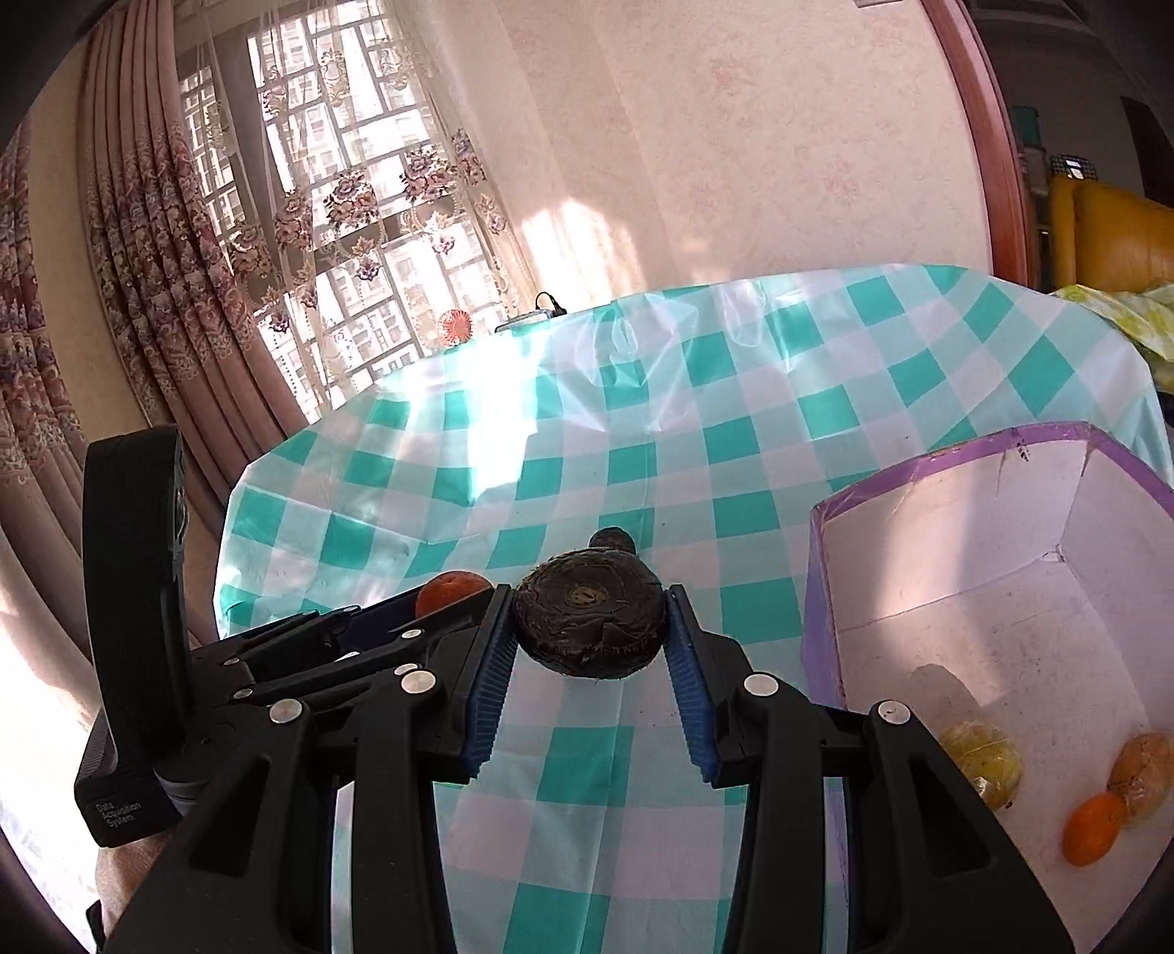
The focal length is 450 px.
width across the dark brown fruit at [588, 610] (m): 0.04
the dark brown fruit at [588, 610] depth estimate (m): 0.10
